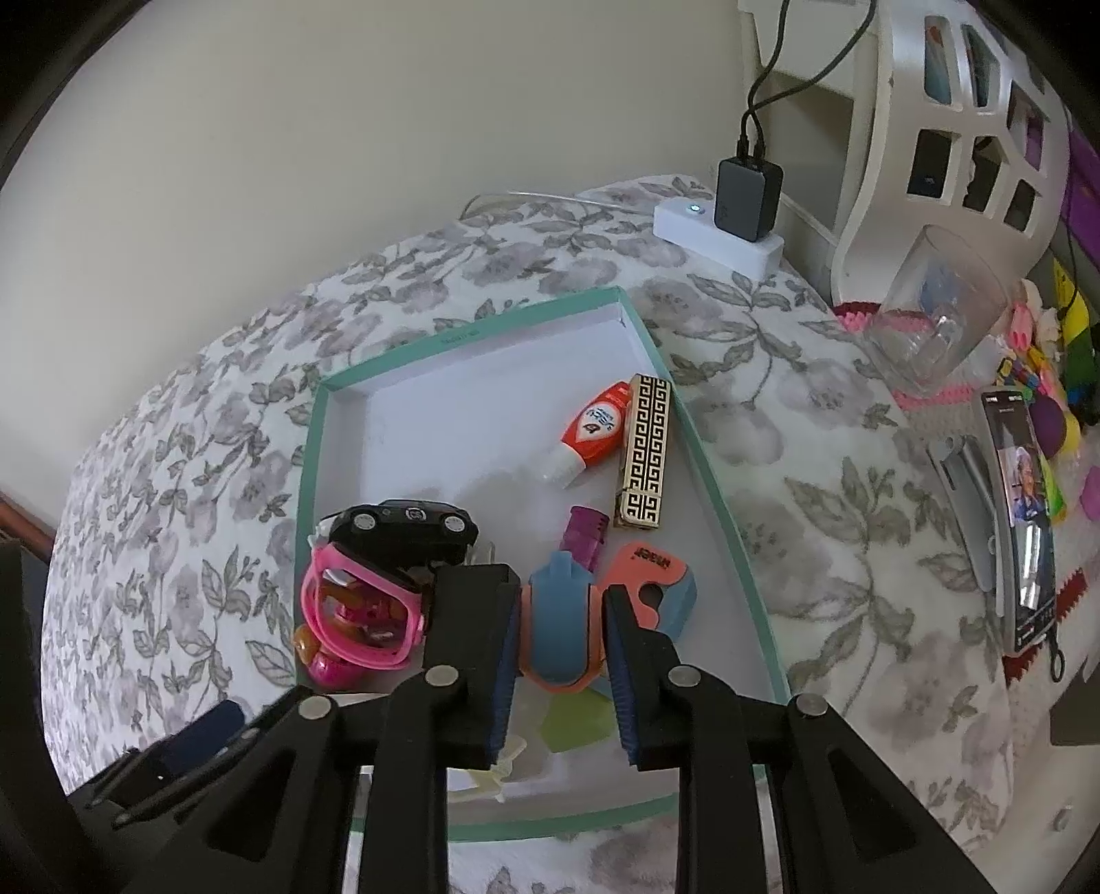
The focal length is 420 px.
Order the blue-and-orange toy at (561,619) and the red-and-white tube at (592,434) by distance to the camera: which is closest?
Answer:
The blue-and-orange toy, I think.
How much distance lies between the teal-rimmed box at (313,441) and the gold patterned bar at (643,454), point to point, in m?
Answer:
Roughly 0.218 m.
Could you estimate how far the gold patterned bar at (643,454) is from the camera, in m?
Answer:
It's 0.209 m away.
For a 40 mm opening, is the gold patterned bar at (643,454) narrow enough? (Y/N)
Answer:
Y
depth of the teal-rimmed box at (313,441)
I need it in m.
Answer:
It's about 0.258 m away.
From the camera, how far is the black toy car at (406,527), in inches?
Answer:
Estimated at 7.4 in.
